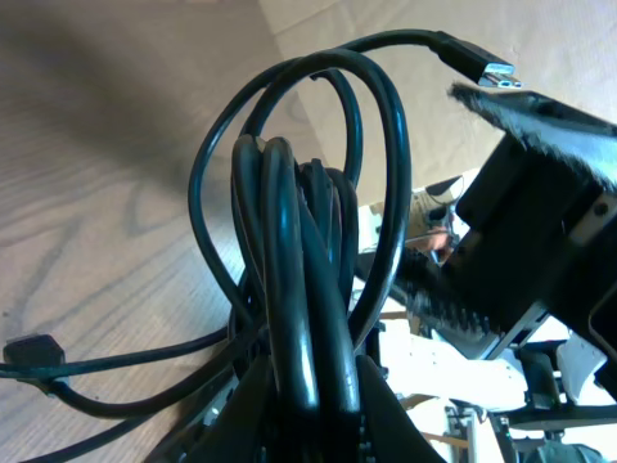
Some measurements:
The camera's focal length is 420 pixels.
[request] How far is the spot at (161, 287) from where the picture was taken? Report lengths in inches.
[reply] 16.5 inches
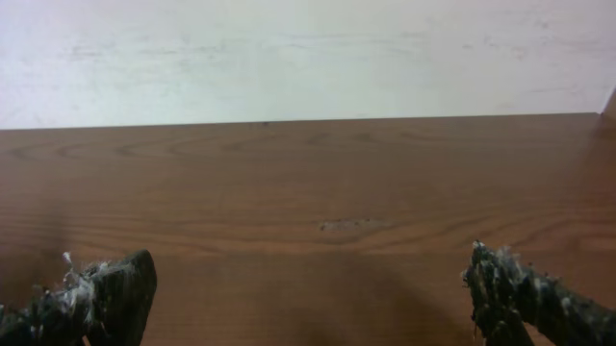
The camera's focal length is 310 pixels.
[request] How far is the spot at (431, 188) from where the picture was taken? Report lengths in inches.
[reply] 16.4 inches
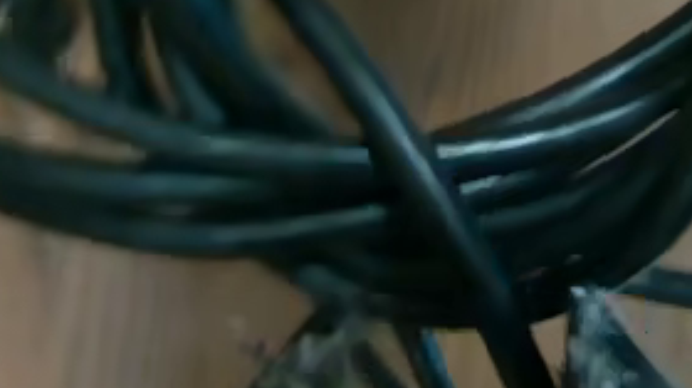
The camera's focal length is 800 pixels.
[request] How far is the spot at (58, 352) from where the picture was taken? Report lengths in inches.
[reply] 12.3 inches
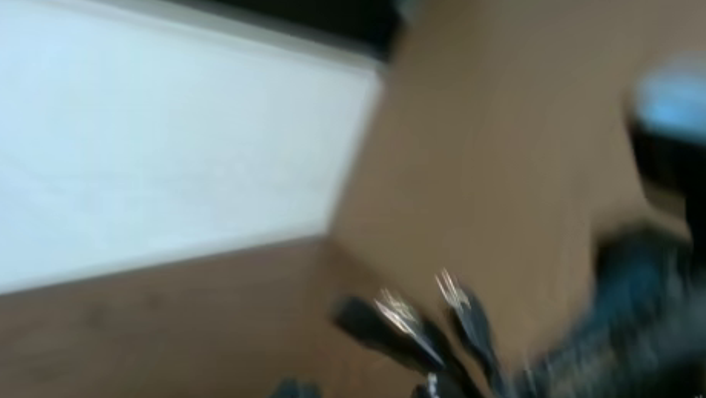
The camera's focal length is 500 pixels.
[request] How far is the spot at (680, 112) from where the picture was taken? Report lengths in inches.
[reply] 5.9 inches
